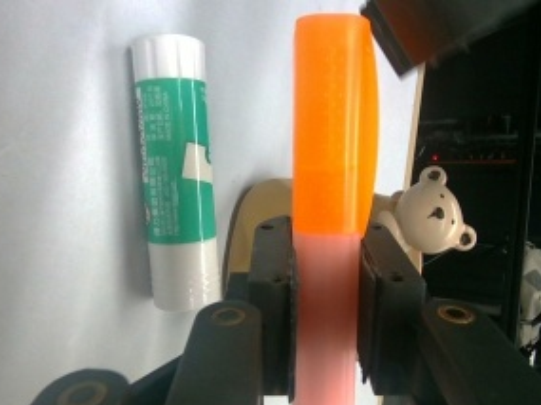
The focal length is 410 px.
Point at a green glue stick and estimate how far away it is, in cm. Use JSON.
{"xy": [166, 54], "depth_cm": 13.4}
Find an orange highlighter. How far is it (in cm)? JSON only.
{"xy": [335, 57], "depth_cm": 7.5}
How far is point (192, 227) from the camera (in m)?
0.144
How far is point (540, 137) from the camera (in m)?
1.701
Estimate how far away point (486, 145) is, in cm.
174.1
